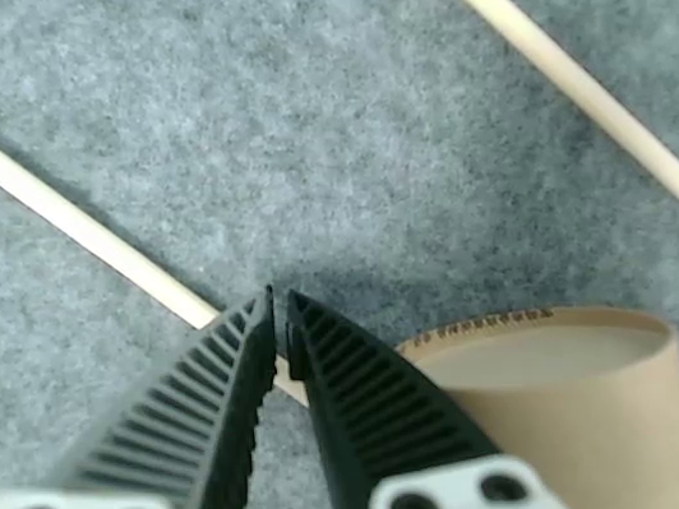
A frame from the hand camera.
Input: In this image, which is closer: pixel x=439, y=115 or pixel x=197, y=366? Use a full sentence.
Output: Out of pixel x=439, y=115 and pixel x=197, y=366, closest to the camera is pixel x=197, y=366.
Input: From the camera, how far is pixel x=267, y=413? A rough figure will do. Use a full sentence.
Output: From the viewpoint of this photo, pixel x=267, y=413 is 14 centimetres away.
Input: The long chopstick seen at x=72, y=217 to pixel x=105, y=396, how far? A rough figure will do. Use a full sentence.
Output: Measured point to point, the long chopstick seen at x=72, y=217 and pixel x=105, y=396 are 4 centimetres apart.
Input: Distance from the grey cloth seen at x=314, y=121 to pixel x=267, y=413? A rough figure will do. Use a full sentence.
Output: The straight-line distance between pixel x=267, y=413 and the grey cloth seen at x=314, y=121 is 7 centimetres.
